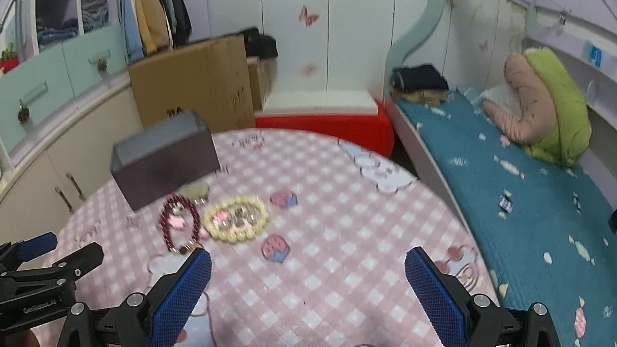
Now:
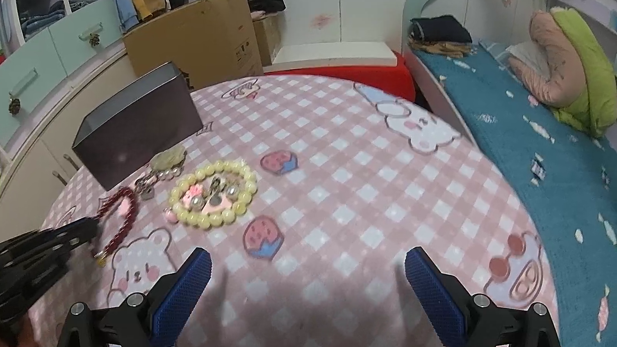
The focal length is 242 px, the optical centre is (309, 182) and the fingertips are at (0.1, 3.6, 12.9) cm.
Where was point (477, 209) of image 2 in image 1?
[424, 231]
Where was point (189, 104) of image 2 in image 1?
[211, 150]
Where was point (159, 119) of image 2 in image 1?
[187, 159]
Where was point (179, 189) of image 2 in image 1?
[209, 214]
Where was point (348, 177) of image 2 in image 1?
[333, 210]
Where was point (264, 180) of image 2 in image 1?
[274, 211]
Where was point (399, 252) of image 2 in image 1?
[366, 258]
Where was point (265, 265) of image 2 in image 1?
[278, 265]
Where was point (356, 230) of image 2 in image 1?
[338, 244]
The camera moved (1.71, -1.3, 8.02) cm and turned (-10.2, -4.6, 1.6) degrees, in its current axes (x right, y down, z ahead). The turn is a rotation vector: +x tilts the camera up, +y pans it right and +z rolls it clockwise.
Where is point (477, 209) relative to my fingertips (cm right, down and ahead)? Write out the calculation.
Match in image 1: (424, 231)
Lens distortion: too large to triangulate
Depth ≈ 14.3 cm
Right of the camera ≈ 12.1 cm
Down from the camera ≈ 2.0 cm
Offset = (right, down, depth) - fingertips = (12.1, 2.0, 14.3) - (0.1, 3.6, 12.9) = (12.0, -1.6, 1.4) cm
Is that point where the fingertips would close? no
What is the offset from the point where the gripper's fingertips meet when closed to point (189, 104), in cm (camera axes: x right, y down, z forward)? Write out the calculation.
Match in image 1: (211, 150)
Lens distortion: too large to triangulate
Depth ≈ 22.1 cm
Right of the camera ≈ -12.6 cm
Down from the camera ≈ -8.1 cm
Offset = (right, down, depth) - fingertips = (-12.6, -8.1, 22.1) - (0.1, 3.6, 12.9) = (-12.7, -11.7, 9.2) cm
Is that point where the fingertips would close? no
